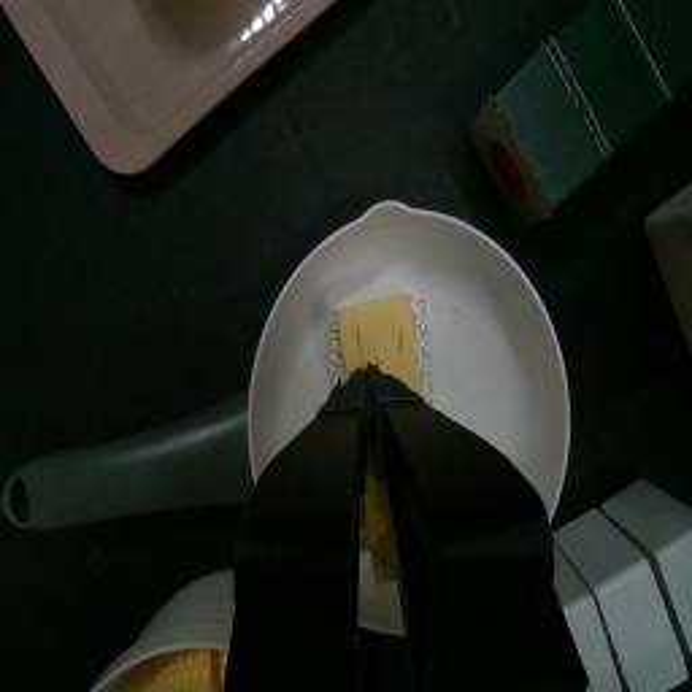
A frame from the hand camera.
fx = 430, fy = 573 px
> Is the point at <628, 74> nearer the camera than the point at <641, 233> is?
Yes.
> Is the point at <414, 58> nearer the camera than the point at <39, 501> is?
No.
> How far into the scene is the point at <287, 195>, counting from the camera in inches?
7.0 inches.
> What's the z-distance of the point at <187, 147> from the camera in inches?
7.1 inches.
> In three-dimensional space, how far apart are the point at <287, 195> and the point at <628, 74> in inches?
4.9 inches.
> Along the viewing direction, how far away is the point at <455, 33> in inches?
6.8 inches.
